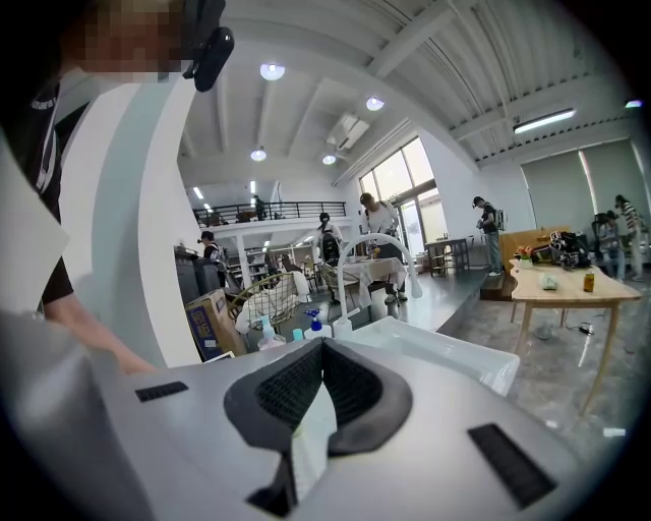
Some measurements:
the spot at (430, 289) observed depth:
227.3 cm
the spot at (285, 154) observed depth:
545.0 cm
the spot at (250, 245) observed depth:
576.5 cm
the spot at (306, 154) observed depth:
566.8 cm
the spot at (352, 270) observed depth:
155.6 cm
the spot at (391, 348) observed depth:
43.8 cm
